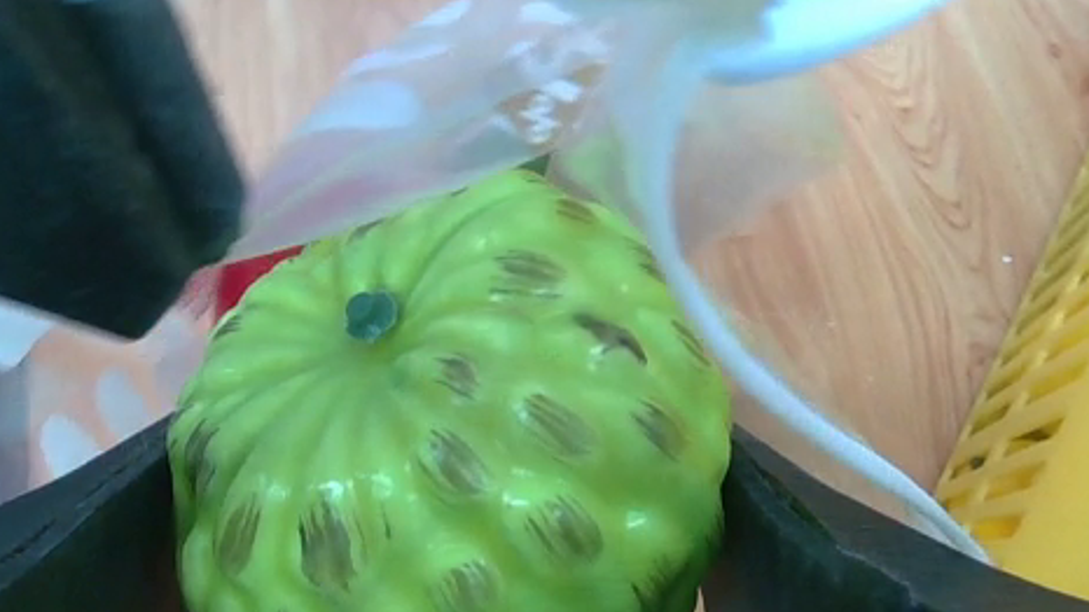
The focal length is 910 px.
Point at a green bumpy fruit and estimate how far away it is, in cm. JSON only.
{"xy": [454, 426], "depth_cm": 9.7}
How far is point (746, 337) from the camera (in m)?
0.359
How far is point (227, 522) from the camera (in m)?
0.100
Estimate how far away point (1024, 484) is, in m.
0.251
